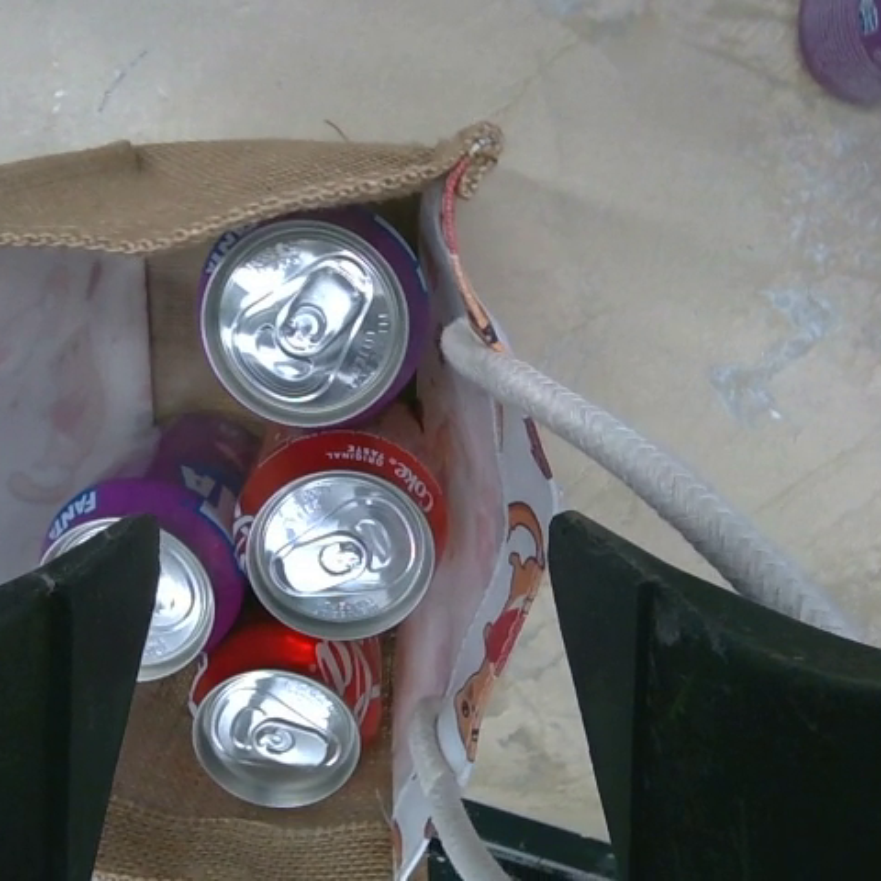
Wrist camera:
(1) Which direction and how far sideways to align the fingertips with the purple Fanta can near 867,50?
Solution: Right 16.3 centimetres.
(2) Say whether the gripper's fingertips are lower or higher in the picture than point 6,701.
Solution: Higher.
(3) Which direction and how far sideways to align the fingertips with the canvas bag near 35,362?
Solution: Left 11.1 centimetres.
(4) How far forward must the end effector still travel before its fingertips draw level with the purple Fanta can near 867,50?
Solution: 15.9 centimetres.
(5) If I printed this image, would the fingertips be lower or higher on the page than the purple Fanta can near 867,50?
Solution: Lower.
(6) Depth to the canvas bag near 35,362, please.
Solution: 24.9 centimetres.
